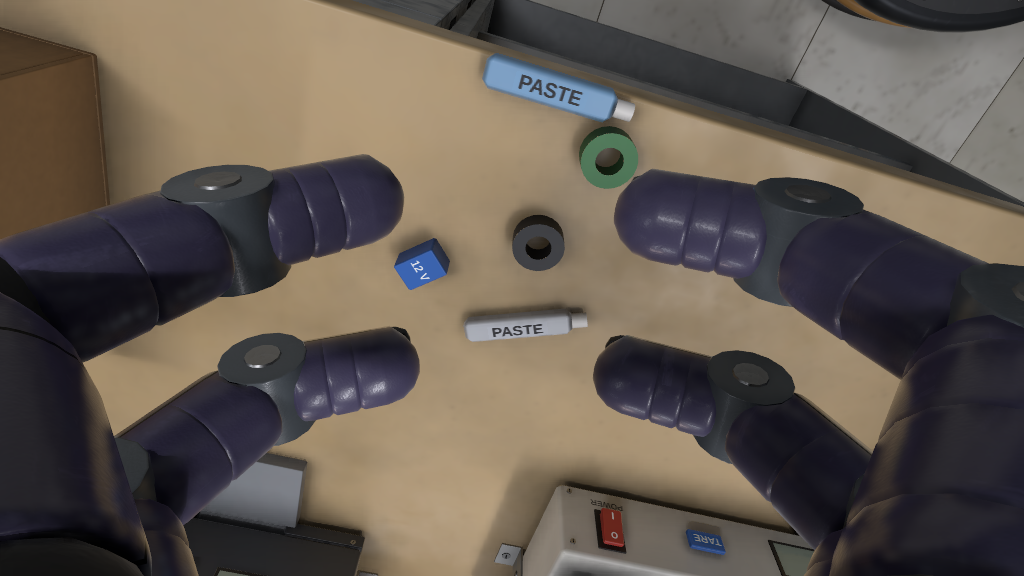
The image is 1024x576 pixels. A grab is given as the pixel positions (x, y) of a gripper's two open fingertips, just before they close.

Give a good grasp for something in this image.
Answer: [[521, 296], [527, 341]]

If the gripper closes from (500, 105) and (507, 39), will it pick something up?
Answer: Yes

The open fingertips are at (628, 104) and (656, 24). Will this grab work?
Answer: No

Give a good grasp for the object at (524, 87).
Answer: [[547, 125], [571, 50]]

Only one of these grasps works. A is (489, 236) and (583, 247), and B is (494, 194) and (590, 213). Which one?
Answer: A

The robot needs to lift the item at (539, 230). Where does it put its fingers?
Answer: [[495, 241], [580, 238]]

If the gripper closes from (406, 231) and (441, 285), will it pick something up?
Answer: Yes

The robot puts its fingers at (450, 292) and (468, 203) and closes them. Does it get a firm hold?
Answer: No

